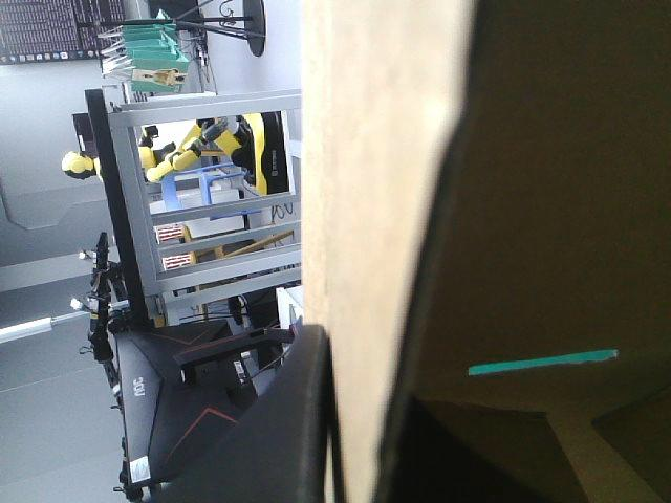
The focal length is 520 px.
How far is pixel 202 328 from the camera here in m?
2.104

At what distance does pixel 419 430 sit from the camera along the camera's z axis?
0.075 meters

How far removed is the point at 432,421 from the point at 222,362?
1917mm

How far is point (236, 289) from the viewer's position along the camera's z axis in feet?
7.444

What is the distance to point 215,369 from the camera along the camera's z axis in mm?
1877

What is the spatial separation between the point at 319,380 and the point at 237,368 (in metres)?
1.869

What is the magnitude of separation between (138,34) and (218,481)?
3.935 metres

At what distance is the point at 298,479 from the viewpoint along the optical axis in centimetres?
6.2

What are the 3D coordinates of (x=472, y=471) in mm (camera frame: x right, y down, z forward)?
(17, 30, 64)

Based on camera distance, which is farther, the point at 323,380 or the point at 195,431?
the point at 195,431

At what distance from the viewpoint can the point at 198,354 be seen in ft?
5.988

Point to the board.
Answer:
(367, 157)

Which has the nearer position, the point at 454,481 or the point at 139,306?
the point at 454,481

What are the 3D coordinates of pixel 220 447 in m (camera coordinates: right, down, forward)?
(-0.015, 0.030, 0.071)

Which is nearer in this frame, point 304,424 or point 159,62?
point 304,424

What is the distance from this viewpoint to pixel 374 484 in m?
0.061

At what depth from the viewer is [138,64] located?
11.702 feet

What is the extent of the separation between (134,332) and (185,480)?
7.272ft
